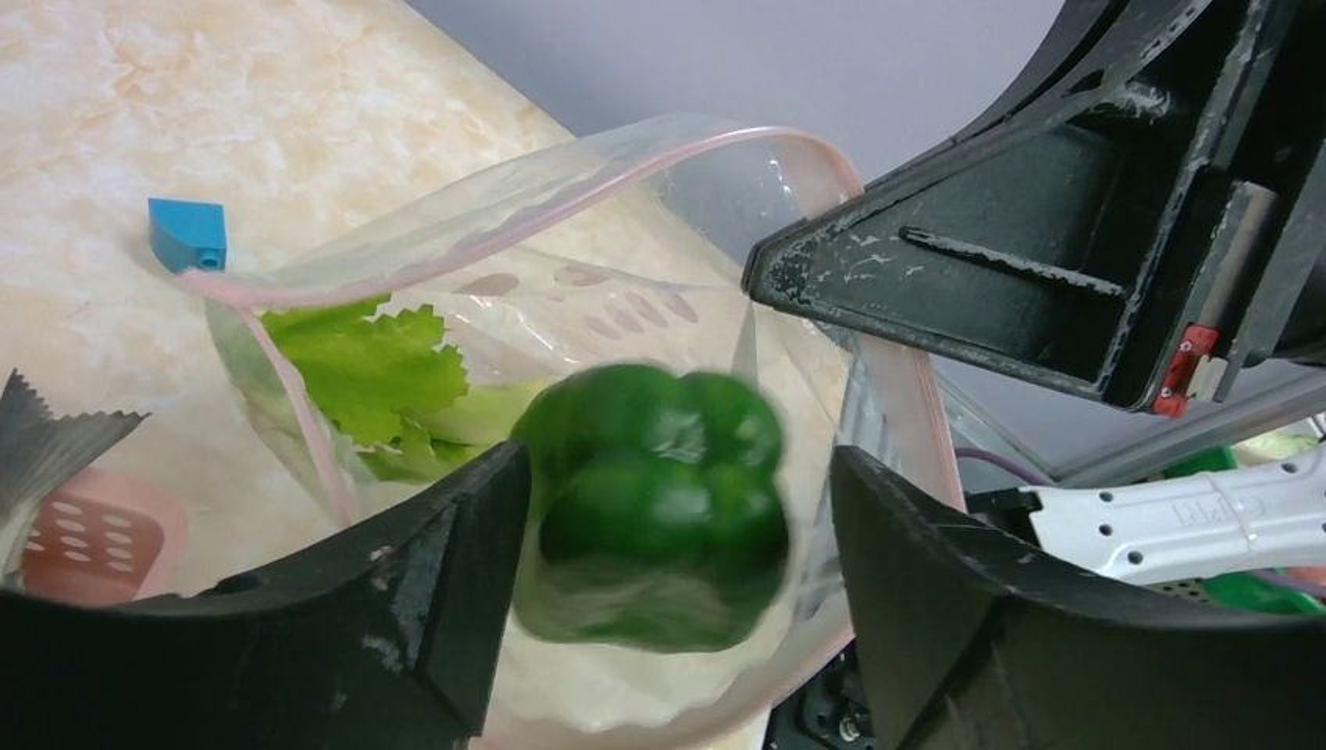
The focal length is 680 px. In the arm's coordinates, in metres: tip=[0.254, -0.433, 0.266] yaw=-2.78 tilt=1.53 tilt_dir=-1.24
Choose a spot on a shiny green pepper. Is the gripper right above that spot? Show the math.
Shiny green pepper: at (655, 535)
Going straight down, the gripper lands at: (673, 462)
Offset right in the image ≈ -0.010 m
Offset up in the image ≈ -0.023 m
Image right, in the arm's axes = (cos(yaw), sin(yaw)) = (cos(-2.78), sin(-2.78)) = (-0.935, -0.354)
Image up, in the arm's axes = (-sin(yaw), cos(yaw)) = (0.354, -0.935)
Move = offset right × image right + offset up × image up = -0.010 × (-0.935, -0.354) + (-0.023) × (0.354, -0.935) = (0.001, 0.025) m
Goal = tip + move = (0.254, -0.433) + (0.001, 0.025) = (0.255, -0.408) m
Distance to move = √(0.001² + 0.025²) = 0.025 m
Lined up (within 0.02 m)? 0.025 ≥ 0.02, so no
